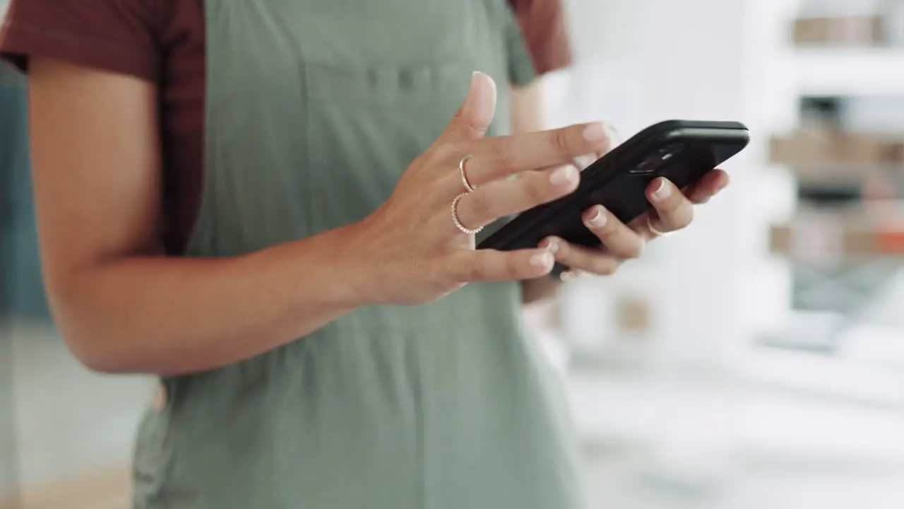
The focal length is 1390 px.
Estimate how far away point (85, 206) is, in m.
0.73
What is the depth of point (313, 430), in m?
0.77
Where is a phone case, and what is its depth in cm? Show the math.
Pixel: (626, 180)
Opposite edges: (480, 248), (740, 123)
Size in the image = sqrt((740 - 480)^2 + (248 - 123)^2) = 288 px
True size: about 14.5 cm
Depth = focal length * true size / size in the image = 1390 * 14.5 / 288 = 70.0 cm
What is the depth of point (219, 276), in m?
0.71
